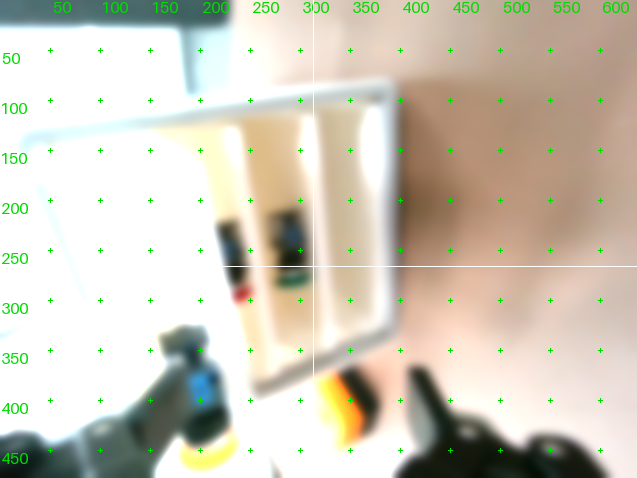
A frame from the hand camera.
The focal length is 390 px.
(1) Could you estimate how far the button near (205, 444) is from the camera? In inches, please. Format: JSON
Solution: {"value_in": 8.3}
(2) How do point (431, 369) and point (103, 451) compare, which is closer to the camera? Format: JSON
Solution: {"value": "point (103, 451)"}
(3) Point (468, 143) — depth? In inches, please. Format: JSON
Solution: {"value_in": 11.8}
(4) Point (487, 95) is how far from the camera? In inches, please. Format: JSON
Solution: {"value_in": 10.8}
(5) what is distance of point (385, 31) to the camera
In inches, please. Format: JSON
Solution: {"value_in": 13.8}
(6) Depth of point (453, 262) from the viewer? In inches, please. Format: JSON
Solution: {"value_in": 13.6}
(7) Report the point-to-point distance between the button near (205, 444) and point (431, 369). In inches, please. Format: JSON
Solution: {"value_in": 10.6}
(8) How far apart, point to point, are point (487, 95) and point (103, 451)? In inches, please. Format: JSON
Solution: {"value_in": 11.7}
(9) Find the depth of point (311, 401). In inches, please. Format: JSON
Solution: {"value_in": 31.1}
